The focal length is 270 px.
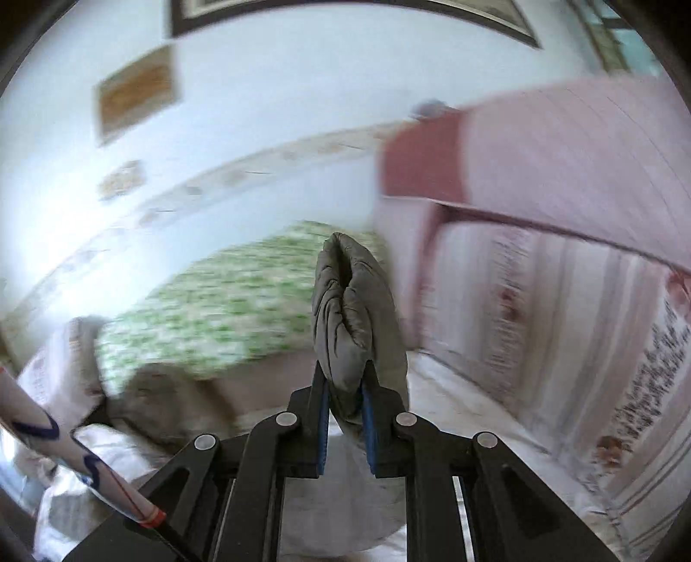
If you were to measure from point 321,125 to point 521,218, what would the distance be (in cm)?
63.4

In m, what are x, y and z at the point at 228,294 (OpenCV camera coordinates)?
(-0.226, -0.008, 0.503)

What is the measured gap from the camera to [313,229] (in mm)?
652

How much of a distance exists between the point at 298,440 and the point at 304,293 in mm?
465

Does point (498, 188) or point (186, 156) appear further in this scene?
point (186, 156)

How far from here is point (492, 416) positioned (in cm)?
38.4

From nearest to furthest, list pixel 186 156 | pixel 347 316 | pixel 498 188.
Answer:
pixel 347 316 < pixel 498 188 < pixel 186 156

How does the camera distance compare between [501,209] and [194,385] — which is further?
[194,385]

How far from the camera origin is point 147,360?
46.6 cm

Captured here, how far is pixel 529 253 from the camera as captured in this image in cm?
31.1

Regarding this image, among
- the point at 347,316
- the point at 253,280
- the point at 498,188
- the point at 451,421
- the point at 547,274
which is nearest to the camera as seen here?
the point at 347,316

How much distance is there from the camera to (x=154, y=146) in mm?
563

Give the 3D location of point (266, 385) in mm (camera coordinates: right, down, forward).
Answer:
(-171, 200, 571)

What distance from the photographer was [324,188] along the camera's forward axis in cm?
75.9

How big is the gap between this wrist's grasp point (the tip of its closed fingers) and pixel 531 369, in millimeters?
337

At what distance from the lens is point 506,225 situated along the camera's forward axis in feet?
1.179

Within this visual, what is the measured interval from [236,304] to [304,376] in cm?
22.7

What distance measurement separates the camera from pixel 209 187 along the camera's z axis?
66.4 centimetres

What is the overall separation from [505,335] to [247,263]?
20.50 inches

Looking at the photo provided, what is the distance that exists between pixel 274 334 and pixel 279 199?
0.441 meters

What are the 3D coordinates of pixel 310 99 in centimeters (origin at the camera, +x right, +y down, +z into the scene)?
(-9.5, -60.8, 64.5)

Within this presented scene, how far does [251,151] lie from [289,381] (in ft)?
2.101

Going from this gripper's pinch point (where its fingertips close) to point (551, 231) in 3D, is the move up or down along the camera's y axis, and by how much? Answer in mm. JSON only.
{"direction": "up", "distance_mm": 130}

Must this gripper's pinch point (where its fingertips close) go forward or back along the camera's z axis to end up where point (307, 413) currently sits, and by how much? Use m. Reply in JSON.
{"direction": "back", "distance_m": 0.046}

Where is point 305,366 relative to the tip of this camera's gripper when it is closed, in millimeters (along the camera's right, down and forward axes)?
(-82, 118, 456)

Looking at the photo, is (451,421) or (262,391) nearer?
(451,421)

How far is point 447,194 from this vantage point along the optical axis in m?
0.489
